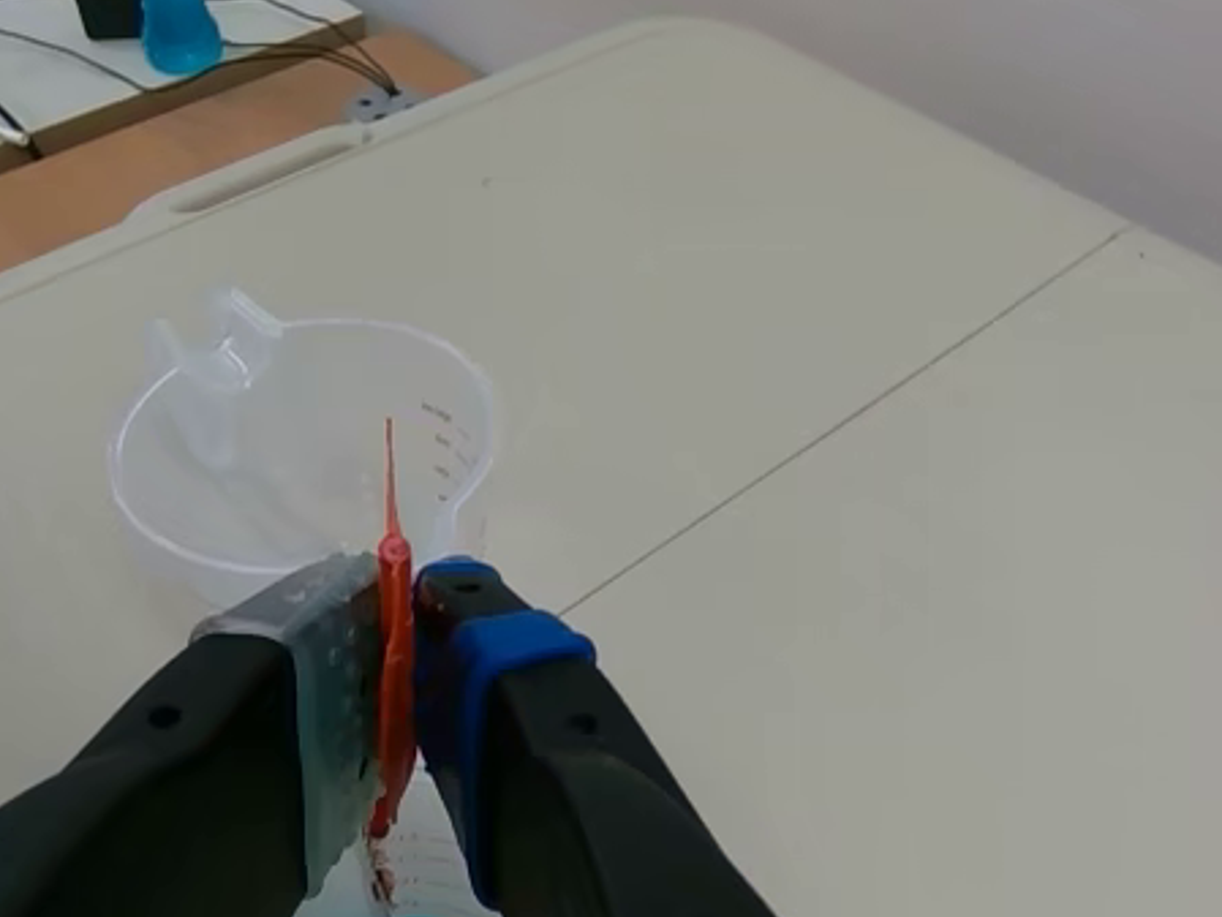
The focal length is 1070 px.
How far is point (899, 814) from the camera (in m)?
0.294
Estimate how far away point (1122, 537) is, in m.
0.354
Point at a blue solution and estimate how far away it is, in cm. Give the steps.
Pixel: (180, 36)
Edge pixels: (142, 29), (205, 4)
Span in pixels = sqrt((205 - 142)**2 + (29 - 4)**2) = 68 px
True span ~ 6.2 cm
Distance from the camera = focal length * true span / span in pixels = 1070 * 6.2 / 68 = 97.6 cm
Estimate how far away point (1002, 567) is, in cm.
34.6
